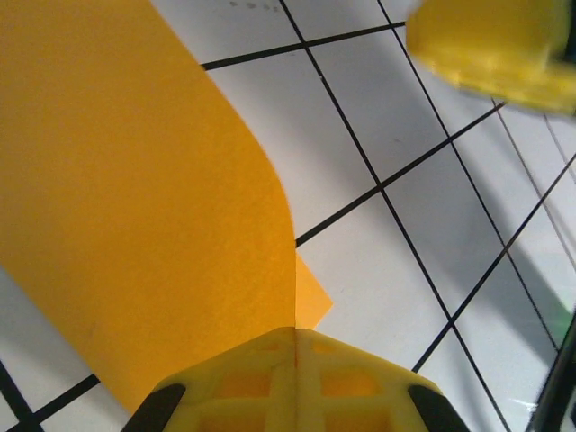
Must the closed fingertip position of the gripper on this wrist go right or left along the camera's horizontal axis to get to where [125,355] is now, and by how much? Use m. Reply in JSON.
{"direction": "left", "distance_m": 0.060}

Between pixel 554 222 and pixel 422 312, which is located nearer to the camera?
pixel 422 312

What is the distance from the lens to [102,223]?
135 mm

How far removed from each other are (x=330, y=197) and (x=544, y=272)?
0.242 m

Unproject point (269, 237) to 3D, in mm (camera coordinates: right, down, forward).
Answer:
(-8, 9, 170)

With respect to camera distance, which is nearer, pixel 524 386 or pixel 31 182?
pixel 31 182

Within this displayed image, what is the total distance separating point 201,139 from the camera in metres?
0.165

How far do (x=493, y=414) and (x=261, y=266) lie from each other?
195mm

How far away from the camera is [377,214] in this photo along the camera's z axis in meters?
0.218

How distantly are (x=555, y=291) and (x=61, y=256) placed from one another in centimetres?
37.8

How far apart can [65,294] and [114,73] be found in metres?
0.092

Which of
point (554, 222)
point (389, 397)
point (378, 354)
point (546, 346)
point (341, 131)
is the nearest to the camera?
point (389, 397)

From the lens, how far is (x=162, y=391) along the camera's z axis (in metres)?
0.063

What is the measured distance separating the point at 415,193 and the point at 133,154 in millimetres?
179

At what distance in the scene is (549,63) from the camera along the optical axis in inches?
3.42

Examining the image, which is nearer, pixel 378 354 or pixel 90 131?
pixel 90 131

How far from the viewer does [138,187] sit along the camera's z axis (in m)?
0.145

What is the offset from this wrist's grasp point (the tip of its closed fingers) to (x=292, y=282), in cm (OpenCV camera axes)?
(0.1, -0.4, 7.7)

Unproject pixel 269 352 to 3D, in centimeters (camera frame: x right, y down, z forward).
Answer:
(-0.4, 2.9, 7.7)

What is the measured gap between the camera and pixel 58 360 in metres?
0.120

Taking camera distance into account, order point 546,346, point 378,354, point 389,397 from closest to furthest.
point 389,397, point 378,354, point 546,346

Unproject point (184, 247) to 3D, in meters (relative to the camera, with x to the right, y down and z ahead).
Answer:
(-0.042, 0.012, 0.148)

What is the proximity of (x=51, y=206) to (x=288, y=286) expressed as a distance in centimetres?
10.2

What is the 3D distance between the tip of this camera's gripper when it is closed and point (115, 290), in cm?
7.6

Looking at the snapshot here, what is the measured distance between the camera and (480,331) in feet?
0.805

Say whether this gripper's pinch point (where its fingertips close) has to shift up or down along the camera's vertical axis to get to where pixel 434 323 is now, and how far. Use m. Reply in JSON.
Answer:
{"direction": "down", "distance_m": 0.032}

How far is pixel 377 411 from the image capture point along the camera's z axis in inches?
2.30
